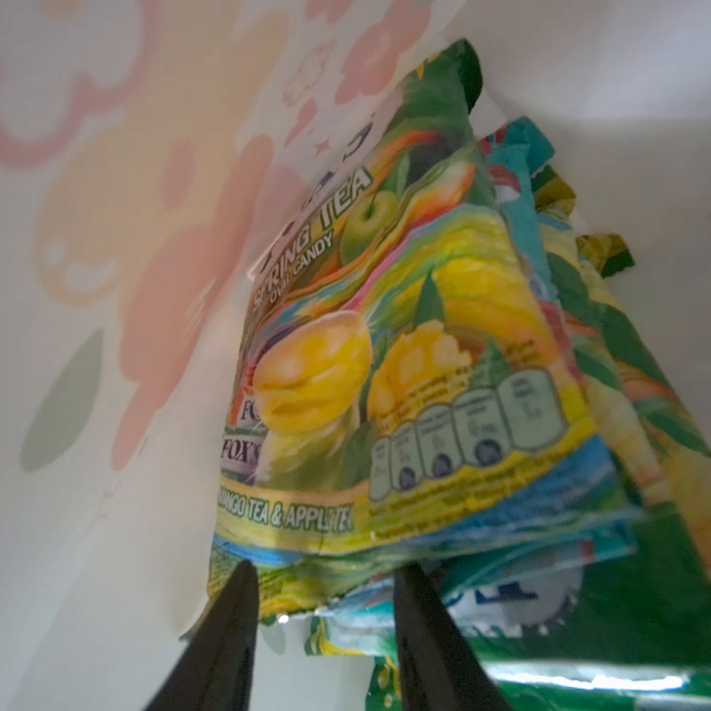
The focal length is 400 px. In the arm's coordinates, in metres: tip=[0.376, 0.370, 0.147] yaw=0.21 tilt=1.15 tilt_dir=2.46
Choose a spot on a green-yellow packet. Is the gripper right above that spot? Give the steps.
Green-yellow packet: pixel (381, 369)
Where the gripper would land: (348, 576)
Error right in the image ≈ 0.018 m
Error up in the image ≈ 0.045 m
Image right, in the arm's axes = (cos(yaw), sin(yaw)) = (cos(0.21), sin(0.21)) = (0.978, 0.208)
Image up, in the arm's axes = (-sin(yaw), cos(yaw)) = (-0.208, 0.978)
Move = error right × image right + error up × image up = 0.018 × (0.978, 0.208) + 0.045 × (-0.208, 0.978) = (0.008, 0.048) m
New position = tip + move = (0.376, 0.370) + (0.008, 0.048) = (0.384, 0.418) m
Length of the move = √(0.008² + 0.048²) = 0.049 m
Lined up (within 0.02 m)? 0.049 ≥ 0.02, so no
